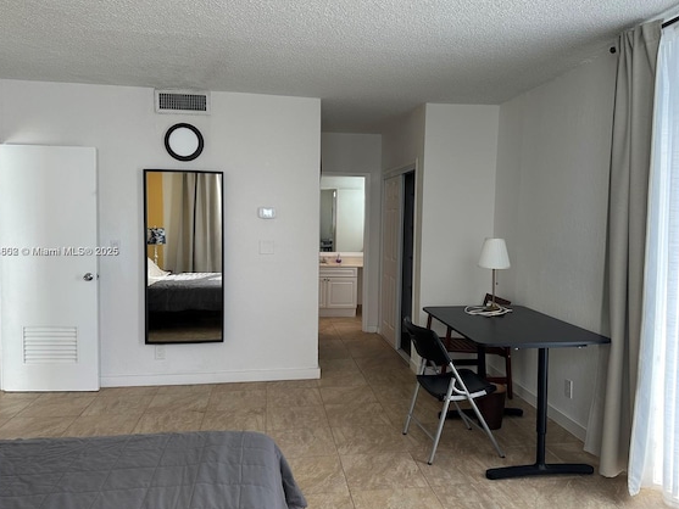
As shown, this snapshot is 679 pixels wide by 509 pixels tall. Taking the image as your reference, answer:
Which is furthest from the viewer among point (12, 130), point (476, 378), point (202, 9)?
point (12, 130)

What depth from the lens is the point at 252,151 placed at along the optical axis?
442 cm

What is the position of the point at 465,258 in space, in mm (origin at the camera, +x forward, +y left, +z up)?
(4685, -1194, -40)

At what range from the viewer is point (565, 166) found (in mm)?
3543

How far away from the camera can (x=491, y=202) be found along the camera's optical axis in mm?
4684

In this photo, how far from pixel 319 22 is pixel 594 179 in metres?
2.01

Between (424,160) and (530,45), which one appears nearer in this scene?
(530,45)

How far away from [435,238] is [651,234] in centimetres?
222

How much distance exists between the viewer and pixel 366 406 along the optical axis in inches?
156

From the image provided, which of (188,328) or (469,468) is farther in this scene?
(188,328)

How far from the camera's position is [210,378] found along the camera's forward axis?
14.7 ft

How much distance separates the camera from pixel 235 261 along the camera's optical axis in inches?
176

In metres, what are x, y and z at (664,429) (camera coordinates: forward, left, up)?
(2.54, -1.69, -0.91)

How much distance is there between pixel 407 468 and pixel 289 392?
1545 millimetres

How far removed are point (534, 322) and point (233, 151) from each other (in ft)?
9.30

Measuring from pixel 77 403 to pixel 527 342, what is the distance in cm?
339

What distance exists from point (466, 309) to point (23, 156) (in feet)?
12.2

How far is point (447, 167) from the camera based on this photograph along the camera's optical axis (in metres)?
4.60

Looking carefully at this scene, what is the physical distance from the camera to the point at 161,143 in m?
4.27

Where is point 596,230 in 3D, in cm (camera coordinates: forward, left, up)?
(319, -167, 15)

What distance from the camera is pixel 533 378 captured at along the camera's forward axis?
4.00 m

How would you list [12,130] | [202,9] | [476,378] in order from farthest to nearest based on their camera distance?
[12,130] > [476,378] > [202,9]

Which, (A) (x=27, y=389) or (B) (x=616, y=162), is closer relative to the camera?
(B) (x=616, y=162)
